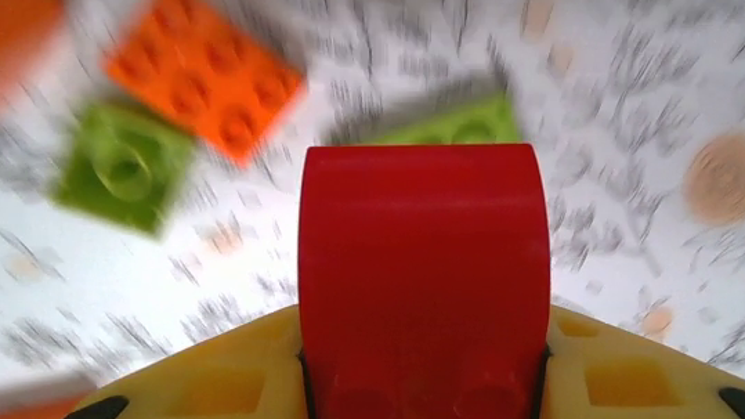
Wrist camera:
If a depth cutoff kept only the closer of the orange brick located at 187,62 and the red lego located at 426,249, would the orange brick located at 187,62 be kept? no
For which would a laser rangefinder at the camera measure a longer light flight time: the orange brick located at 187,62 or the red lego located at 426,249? the orange brick
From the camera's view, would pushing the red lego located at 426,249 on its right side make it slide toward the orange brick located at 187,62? yes
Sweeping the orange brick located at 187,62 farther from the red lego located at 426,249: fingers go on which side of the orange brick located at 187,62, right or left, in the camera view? right
